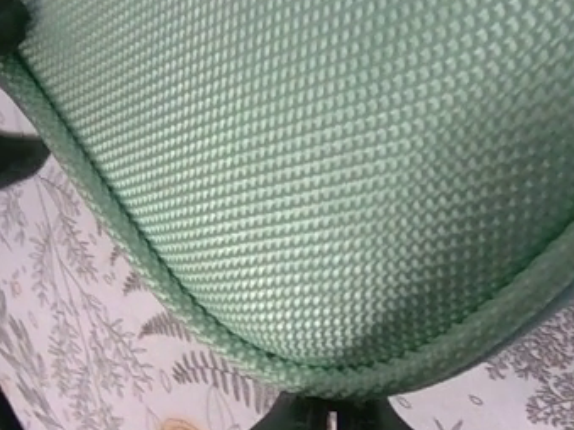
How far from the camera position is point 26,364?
357 mm

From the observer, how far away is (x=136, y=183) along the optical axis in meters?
0.113

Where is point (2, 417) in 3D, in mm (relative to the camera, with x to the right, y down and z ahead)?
(-150, 107, 390)

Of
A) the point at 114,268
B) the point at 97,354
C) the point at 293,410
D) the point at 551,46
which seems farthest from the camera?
the point at 97,354

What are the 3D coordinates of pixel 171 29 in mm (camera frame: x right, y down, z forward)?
(-15, -25, 103)

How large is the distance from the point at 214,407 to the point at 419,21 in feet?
0.688

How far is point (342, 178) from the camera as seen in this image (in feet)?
0.309

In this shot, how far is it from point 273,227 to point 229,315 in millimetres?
16

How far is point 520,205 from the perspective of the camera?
9.0 centimetres

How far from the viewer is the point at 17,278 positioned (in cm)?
34.2

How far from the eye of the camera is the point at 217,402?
0.880 feet

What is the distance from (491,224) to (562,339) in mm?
99

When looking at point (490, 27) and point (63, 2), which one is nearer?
point (490, 27)

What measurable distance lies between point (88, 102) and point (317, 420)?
0.193 feet

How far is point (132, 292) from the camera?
0.287 m

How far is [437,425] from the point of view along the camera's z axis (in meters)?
0.206

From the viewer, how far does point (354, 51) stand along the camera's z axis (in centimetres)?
9.1

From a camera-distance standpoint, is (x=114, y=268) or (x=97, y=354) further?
(x=97, y=354)

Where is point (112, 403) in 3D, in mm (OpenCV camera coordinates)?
(-74, 81, 315)

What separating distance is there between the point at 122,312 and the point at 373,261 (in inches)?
8.49

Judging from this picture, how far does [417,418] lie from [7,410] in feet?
0.859

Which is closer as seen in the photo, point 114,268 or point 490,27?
point 490,27

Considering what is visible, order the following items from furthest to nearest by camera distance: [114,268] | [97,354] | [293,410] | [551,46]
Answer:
[97,354] → [114,268] → [293,410] → [551,46]
